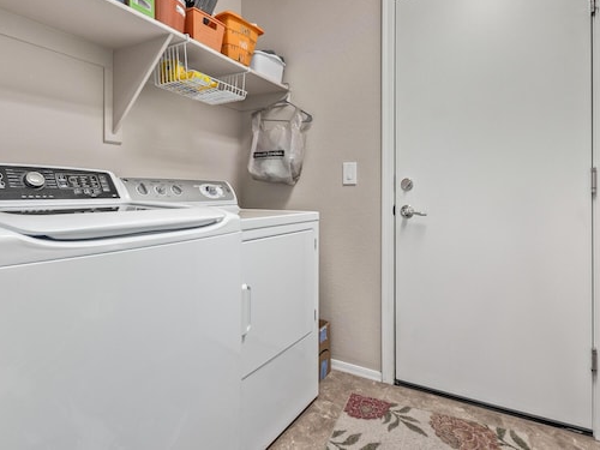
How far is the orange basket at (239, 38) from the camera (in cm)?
179.8
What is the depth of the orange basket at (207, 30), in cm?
161.6
